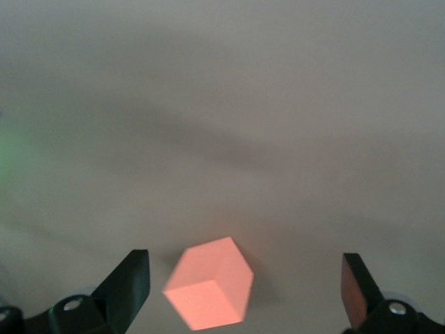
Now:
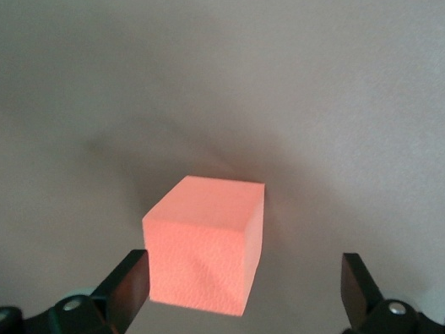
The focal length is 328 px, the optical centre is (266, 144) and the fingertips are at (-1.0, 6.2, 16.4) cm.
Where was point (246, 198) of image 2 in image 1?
[219, 251]
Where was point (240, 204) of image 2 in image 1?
[214, 257]
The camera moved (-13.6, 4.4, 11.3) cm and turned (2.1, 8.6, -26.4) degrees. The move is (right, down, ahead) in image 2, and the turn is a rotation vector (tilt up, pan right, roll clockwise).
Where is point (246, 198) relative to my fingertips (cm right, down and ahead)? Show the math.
Same point in image 1: (219, 251)
Lens distortion: small
Without the rotation = (219, 251) rotated by (-2.1, -8.6, 26.4) degrees = (119, 224)
Parallax in x = 119 − 246 = -127 px
Pixels from centre = 119 − 266 = -147 px
Depth = (focal length × move right − pixels from centre × move ahead) ÷ parallax = (328 × (-13.6) − (-147) × 11.3) ÷ (-127) = (-4460.8 − (-1661.1)) ÷ (-127) = -2799.7 ÷ (-127) = 22.0 cm
Right of the camera = (x − centre x) × depth ÷ focal length = (246 − 266) × 22.0 ÷ 328 = -1.3 cm
Down from the camera = (y − centre y) × depth ÷ focal length = (198 − 144) × 22.0 ÷ 328 = 3.6 cm
Offset = (right, down, depth) − fingertips = (-1.3, 3.6, 22.0) − (-1.0, 6.2, 16.4) = (-0.3, -2.6, 5.6) cm
Between the fingers? no
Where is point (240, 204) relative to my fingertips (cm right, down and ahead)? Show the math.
Same point in image 1: (214, 257)
Lens distortion: small
Without the rotation = (214, 257) rotated by (-2.1, -8.6, 26.4) degrees = (111, 227)
Parallax in x = 111 − 240 = -129 px
Pixels from centre = 111 − 266 = -155 px
Depth = (focal length × move right − pixels from centre × move ahead) ÷ parallax = (328 × (-13.6) − (-155) × 11.3) ÷ (-129) = (-4460.8 − (-1751.5)) ÷ (-129) = -2709.3 ÷ (-129) = 21.0 cm
Right of the camera = (x − centre x) × depth ÷ focal length = (240 − 266) × 21.0 ÷ 328 = -1.7 cm
Down from the camera = (y − centre y) × depth ÷ focal length = (204 − 144) × 21.0 ÷ 328 = 3.8 cm
Offset = (right, down, depth) − fingertips = (-1.7, 3.8, 21.0) − (-1.0, 6.2, 16.4) = (-0.7, -2.4, 4.6) cm
Between the fingers? no
